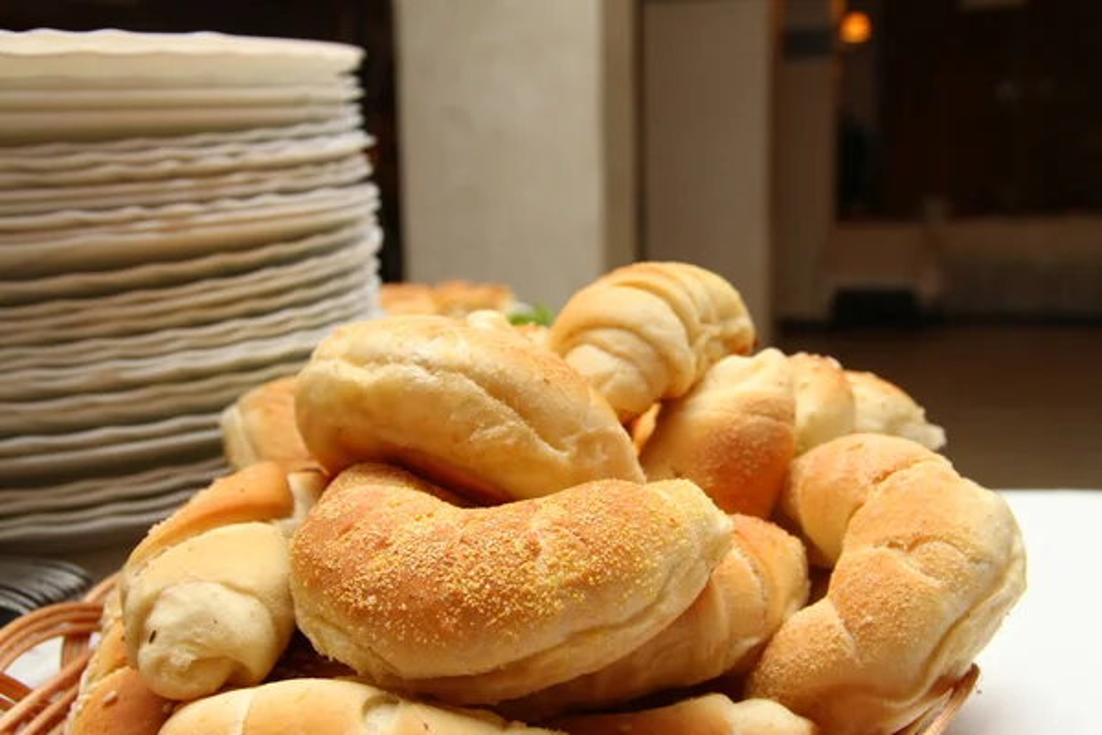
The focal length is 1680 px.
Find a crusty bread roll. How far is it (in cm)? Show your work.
Location: (496, 579)
Endpoints: (294, 594), (724, 554)
Size in pixels = √((724 - 294)² + (594 - 554)²) = 432 px
True size ≈ 11.5 cm
Distance from the camera = focal length · true size / size in pixels = 1680 · 11.5 / 432 = 44.7 cm
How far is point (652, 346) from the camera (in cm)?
55.8
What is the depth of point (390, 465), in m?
0.515
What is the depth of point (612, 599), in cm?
44.2
